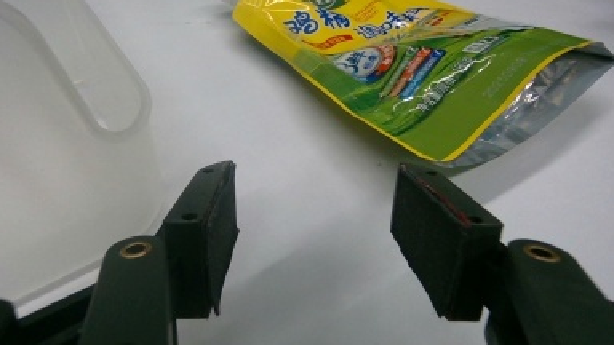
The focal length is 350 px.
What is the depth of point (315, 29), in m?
0.21
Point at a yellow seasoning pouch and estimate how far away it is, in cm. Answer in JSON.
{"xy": [456, 77], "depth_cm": 14.0}
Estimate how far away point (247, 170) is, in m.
0.15
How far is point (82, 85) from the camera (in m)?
0.18
